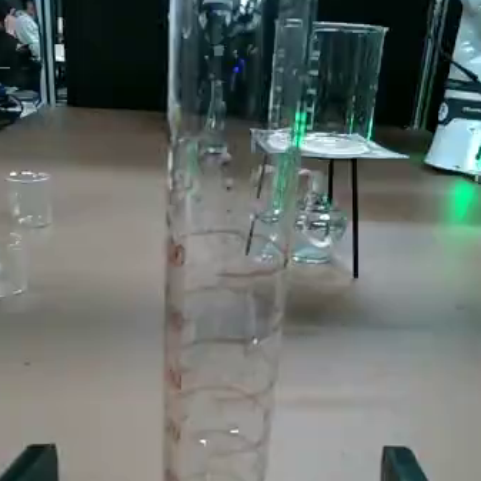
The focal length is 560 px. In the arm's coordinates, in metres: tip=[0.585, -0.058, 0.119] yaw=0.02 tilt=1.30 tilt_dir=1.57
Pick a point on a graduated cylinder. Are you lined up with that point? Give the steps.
Graduated cylinder: at (226, 281)
Where the gripper would land if lowered straight down: (223, 454)
Error right in the image ≈ -0.001 m
Error up in the image ≈ 0.005 m
Image right, in the arm's axes = (cos(yaw), sin(yaw)) = (cos(0.02), sin(0.02)) = (1.000, 0.020)
Image up, in the arm's axes = (-sin(yaw), cos(yaw)) = (-0.020, 1.000)
Move = error right * image right + error up * image up = -0.001 * (1.000, 0.020) + 0.005 * (-0.020, 1.000) = (-0.001, 0.005) m
New position = tip + move = (0.585, -0.058) + (-0.001, 0.005) = (0.584, -0.053) m
Distance to move = sqrt((-0.001)^2 + 0.005^2) = 0.005 m
Lined up (within 0.02 m)? 0.005 < 0.02, so yes
